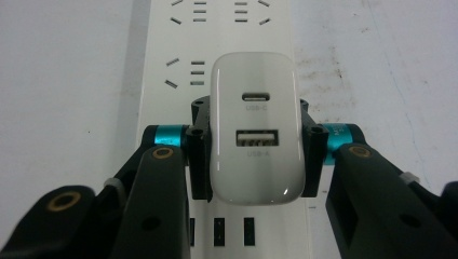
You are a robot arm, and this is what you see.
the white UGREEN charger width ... 3 cm
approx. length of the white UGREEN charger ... 6 cm
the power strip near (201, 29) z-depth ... 14 cm
